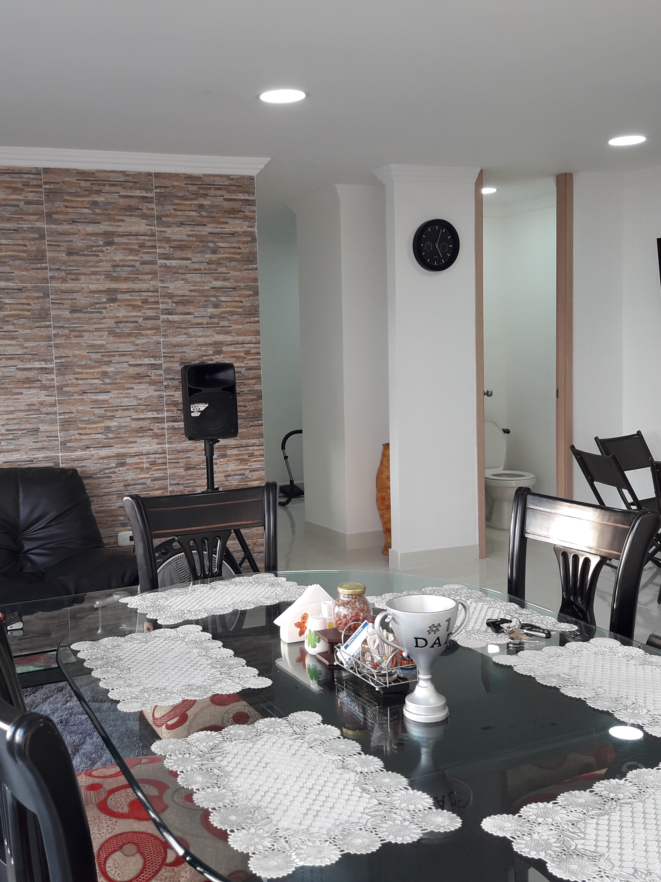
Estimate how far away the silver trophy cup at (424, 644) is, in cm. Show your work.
Endpoints: (425, 593), (425, 723)
Real size ≈ 23.3 cm
Size in pixels = 723 - 593 = 130 px
Focal length ≈ 950 px
Distance = focal length · real size / size in pixels = 950 · 23.3 / 130 = 170.3 cm
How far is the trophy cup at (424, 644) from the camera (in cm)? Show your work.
Endpoints: (421, 594), (421, 722)
Real size ≈ 23.2 cm
Size in pixels = 722 - 594 = 128 px
Distance = focal length · real size / size in pixels = 950 · 23.2 / 128 = 172.2 cm
